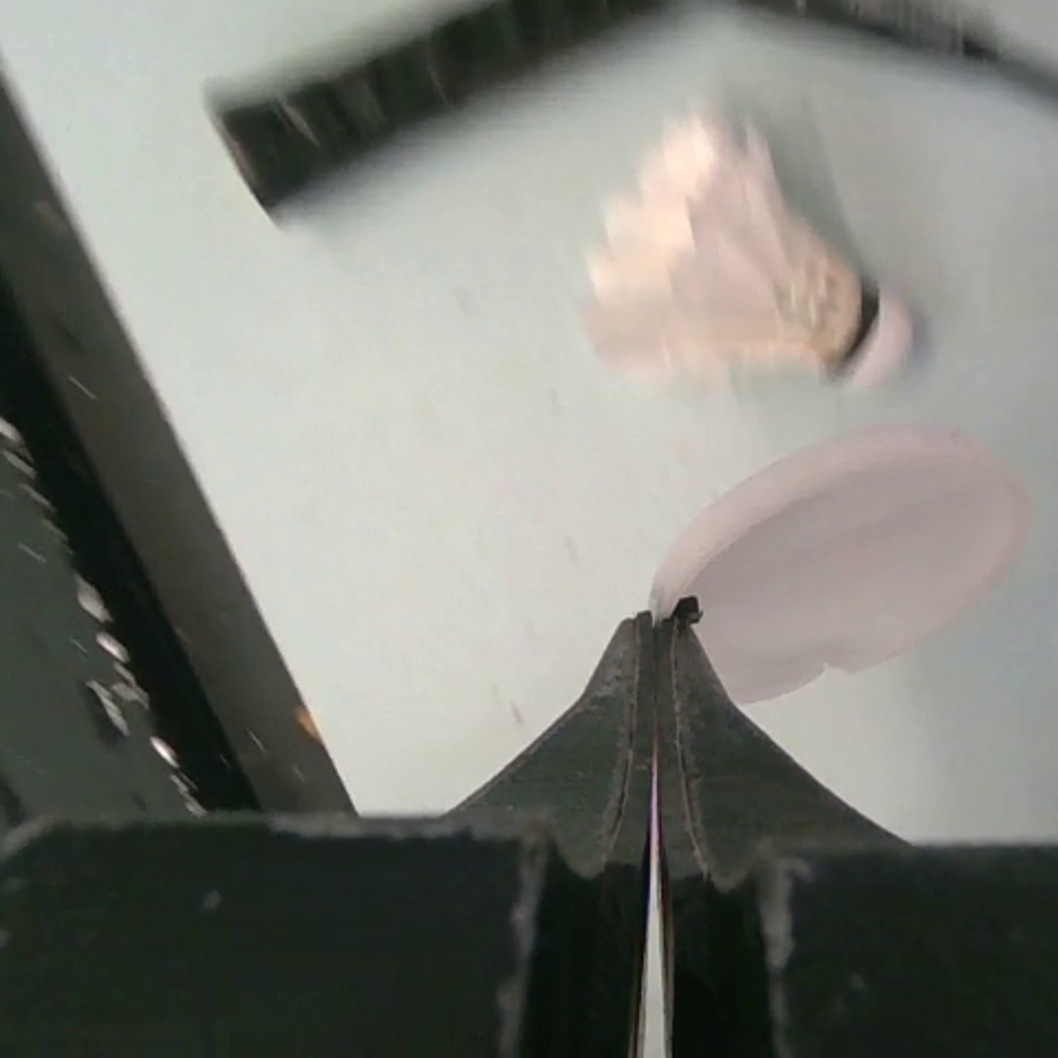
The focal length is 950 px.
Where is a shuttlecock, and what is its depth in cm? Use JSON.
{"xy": [724, 287], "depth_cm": 22.0}
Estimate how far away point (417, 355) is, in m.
0.26
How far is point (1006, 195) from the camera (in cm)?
26.5
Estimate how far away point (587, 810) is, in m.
0.08
